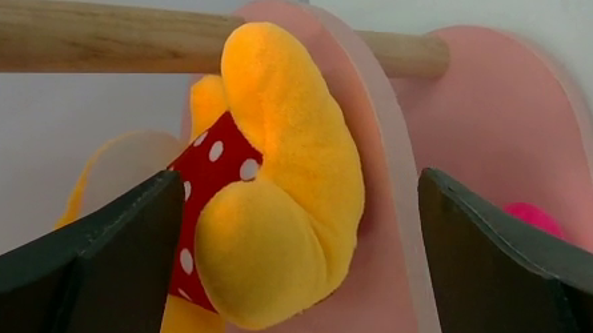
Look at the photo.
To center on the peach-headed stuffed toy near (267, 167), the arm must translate left.
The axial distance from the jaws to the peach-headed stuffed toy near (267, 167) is 0.015 m.
